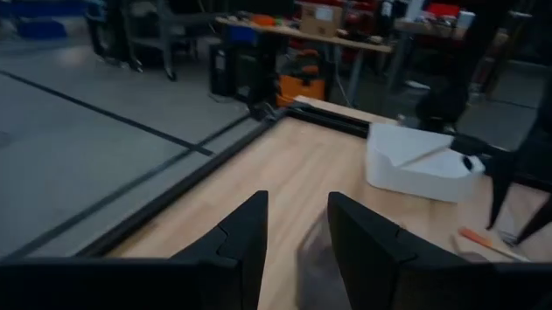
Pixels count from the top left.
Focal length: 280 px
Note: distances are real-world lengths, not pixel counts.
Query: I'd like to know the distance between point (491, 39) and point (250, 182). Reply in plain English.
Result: I'd say 20.7 inches.
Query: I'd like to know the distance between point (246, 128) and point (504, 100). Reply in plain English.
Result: I'd say 130.2 inches.
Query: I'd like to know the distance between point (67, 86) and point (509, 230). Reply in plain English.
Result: I'd say 153.4 inches.
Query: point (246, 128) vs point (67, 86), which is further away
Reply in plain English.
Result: Point (67, 86).
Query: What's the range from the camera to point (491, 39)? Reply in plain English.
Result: Somewhere near 20.7 inches.
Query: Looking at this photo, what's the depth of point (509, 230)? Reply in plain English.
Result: 18.9 inches.
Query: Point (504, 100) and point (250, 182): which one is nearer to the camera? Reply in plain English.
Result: That would be point (250, 182).
